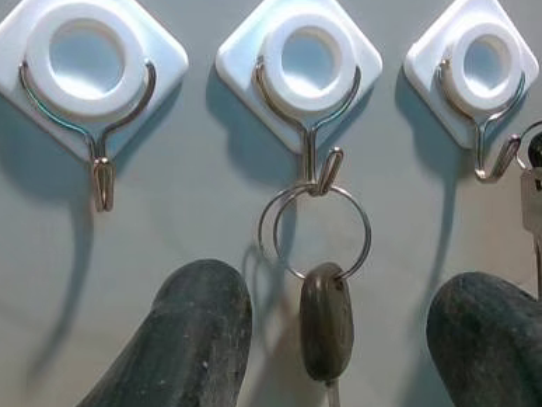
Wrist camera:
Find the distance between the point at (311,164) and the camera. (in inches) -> Roughly 6.9in from the viewpoint.
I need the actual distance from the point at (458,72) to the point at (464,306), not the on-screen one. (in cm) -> approx 11.2cm
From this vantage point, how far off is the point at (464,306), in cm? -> 9.2cm, roughly.
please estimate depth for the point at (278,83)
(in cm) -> It's about 16.4cm away.
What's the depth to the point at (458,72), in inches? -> Somewhere near 7.2in.
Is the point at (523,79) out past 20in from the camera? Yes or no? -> no
